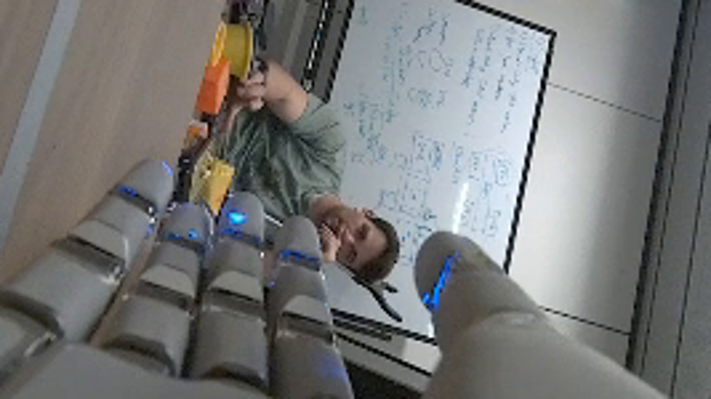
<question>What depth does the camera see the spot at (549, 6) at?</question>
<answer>Estimated at 293 centimetres.</answer>
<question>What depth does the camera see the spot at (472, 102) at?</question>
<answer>Estimated at 206 centimetres.</answer>
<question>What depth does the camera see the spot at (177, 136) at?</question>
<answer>Estimated at 50 centimetres.</answer>
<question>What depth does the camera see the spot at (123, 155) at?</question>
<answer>Estimated at 37 centimetres.</answer>
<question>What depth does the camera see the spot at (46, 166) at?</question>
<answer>Estimated at 25 centimetres.</answer>
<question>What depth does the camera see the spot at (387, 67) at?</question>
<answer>Estimated at 206 centimetres.</answer>
